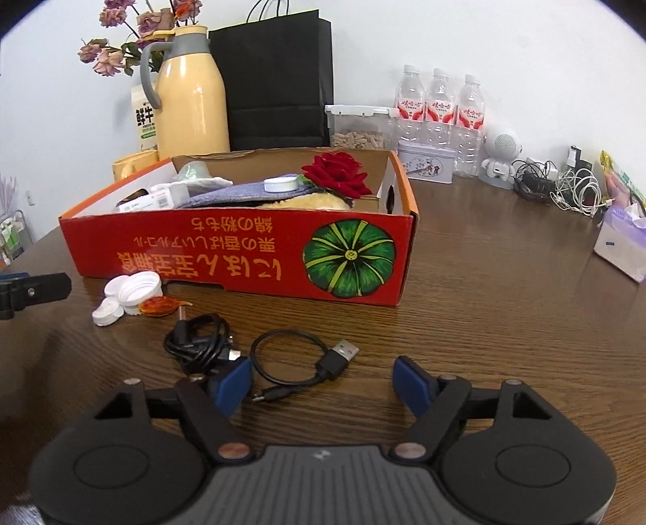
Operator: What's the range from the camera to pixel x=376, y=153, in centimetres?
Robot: 35.2 cm.
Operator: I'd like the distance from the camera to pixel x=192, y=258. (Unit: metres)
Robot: 0.210 m.
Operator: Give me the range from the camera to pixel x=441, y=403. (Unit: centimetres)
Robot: 7.7 cm.
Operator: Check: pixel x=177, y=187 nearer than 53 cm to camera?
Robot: Yes.
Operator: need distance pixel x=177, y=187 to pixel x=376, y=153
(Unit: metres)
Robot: 0.243 m.
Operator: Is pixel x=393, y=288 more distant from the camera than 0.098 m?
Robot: Yes.
